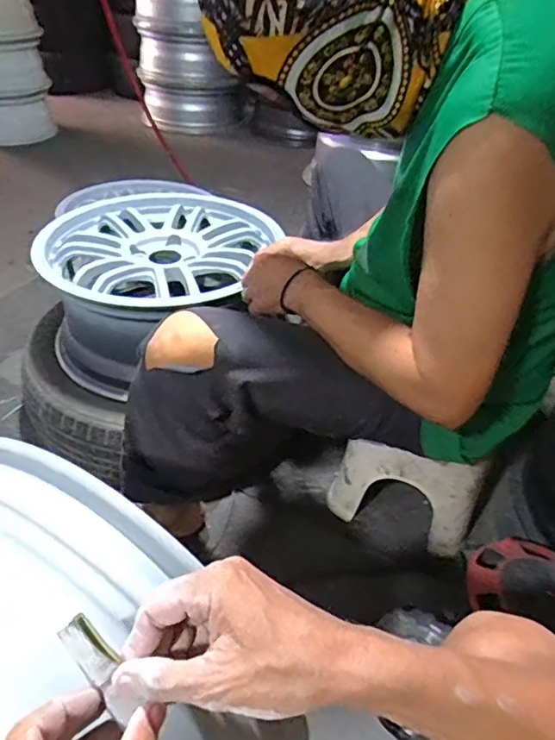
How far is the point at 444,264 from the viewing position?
51.7 centimetres

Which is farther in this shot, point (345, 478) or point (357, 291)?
point (345, 478)

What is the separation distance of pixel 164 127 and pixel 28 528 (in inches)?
85.01

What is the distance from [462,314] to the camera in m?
0.527

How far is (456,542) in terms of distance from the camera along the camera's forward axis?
89.5 cm

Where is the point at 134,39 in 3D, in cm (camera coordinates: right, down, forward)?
(-60.8, -140.1, 238.1)

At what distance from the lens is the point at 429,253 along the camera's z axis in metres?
0.537

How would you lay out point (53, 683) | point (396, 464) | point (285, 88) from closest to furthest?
1. point (53, 683)
2. point (285, 88)
3. point (396, 464)

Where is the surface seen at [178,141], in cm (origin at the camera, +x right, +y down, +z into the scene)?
(-39.9, -92.2, 227.2)

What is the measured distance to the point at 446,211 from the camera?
0.492 m

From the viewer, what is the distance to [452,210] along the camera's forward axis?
1.593ft

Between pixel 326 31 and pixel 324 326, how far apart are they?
296mm

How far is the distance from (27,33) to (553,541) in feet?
7.880

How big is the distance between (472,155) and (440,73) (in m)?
0.127

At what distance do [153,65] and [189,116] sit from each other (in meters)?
0.236

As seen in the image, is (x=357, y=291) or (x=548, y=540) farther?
(x=548, y=540)

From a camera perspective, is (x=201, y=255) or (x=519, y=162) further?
(x=201, y=255)

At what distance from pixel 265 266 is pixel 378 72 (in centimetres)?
26.6

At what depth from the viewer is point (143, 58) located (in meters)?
2.339

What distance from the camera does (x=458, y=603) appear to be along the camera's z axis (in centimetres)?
84.2

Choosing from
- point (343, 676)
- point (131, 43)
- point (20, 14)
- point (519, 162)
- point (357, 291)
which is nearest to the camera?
point (343, 676)

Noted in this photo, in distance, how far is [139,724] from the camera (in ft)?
0.988

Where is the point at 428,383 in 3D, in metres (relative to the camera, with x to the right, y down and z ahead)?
(0.153, 0.014, 0.569)
